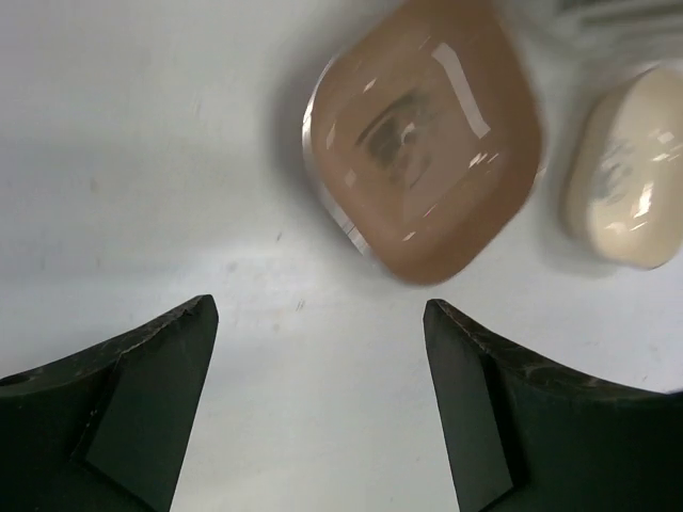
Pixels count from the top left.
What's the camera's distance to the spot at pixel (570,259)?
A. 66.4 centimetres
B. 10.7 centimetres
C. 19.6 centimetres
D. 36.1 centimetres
D
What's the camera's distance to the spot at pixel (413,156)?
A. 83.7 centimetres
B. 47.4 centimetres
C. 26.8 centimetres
C
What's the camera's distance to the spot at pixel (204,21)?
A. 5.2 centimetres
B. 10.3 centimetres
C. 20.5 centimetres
C
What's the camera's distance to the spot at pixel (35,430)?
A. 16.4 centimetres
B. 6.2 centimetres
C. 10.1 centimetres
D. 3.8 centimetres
B
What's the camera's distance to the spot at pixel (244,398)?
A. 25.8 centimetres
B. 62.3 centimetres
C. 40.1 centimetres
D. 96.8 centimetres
A
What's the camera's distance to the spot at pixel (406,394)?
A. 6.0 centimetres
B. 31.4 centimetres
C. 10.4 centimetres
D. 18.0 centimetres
B
